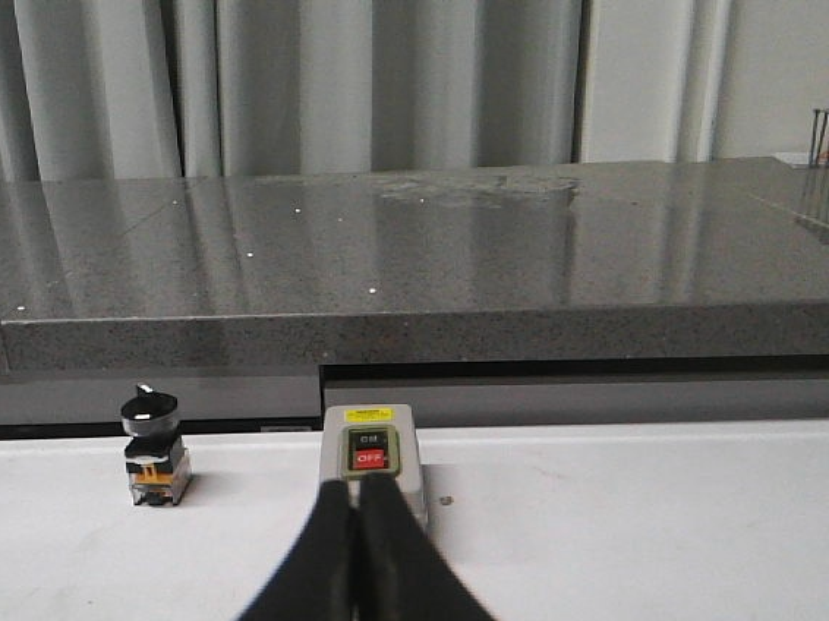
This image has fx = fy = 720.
Question: Any idea how wide the black-capped switch is? Answer in metres. Just the number.
Answer: 0.034

Question: Along the viewing direction, how far away is the black-capped switch? Answer in metres. Just the number.
Answer: 0.445

Question: Before I go further, how long is the black-capped switch? Answer in metres. Just the number.
Answer: 0.075

